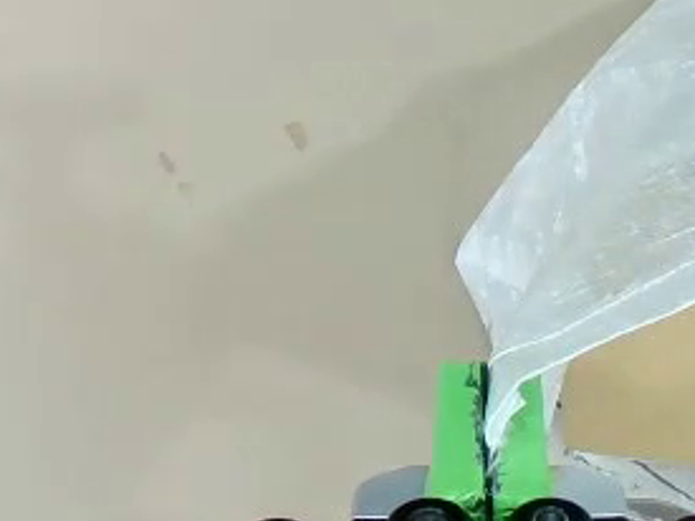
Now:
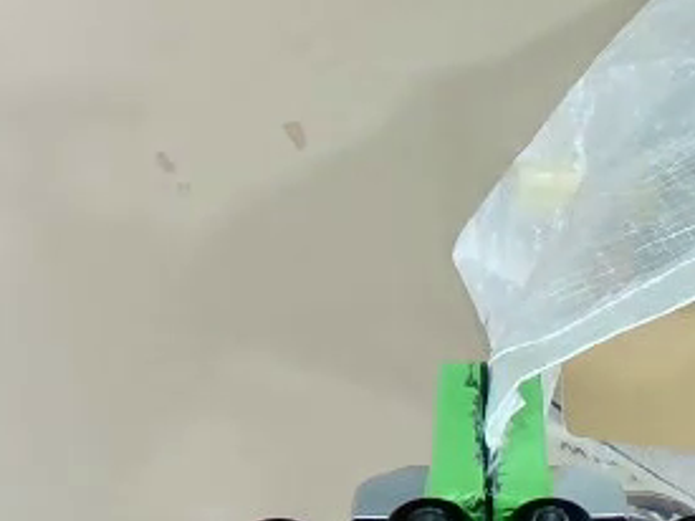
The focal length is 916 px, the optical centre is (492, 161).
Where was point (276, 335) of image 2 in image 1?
[276, 336]
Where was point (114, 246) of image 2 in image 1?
[114, 248]
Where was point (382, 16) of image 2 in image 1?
[382, 18]
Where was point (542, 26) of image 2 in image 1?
[541, 29]
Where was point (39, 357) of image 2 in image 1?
[38, 359]
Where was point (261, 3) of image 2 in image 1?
[261, 5]
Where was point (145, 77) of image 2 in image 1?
[145, 79]
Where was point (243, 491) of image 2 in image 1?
[243, 494]
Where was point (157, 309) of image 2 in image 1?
[157, 311]
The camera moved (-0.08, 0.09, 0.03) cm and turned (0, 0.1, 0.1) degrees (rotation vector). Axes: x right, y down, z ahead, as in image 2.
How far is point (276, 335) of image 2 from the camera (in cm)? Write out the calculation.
In image 1: (276, 336)
Lens distortion: too large to triangulate
Estimated depth ~ 39.6 cm
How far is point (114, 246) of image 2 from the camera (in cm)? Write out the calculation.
In image 1: (114, 248)
Lens distortion: too large to triangulate
Estimated depth ~ 37.7 cm
